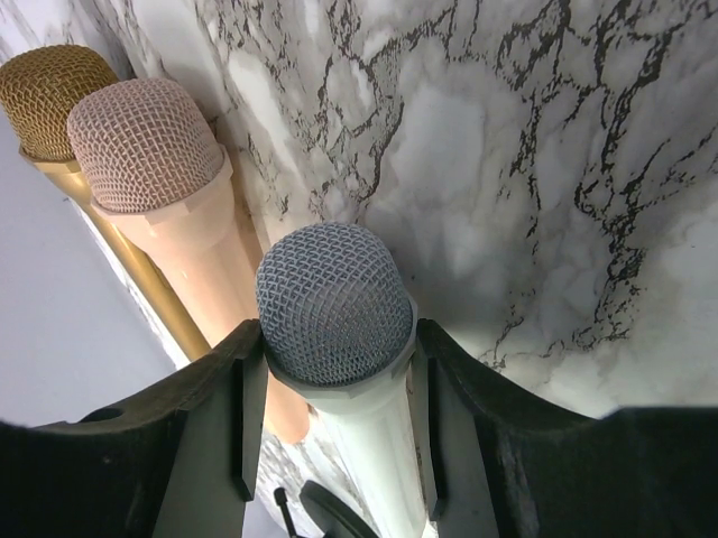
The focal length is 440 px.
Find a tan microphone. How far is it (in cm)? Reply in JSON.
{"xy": [155, 167], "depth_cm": 13.7}
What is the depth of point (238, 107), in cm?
14.9
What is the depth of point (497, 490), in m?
0.06
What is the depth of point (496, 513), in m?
0.06
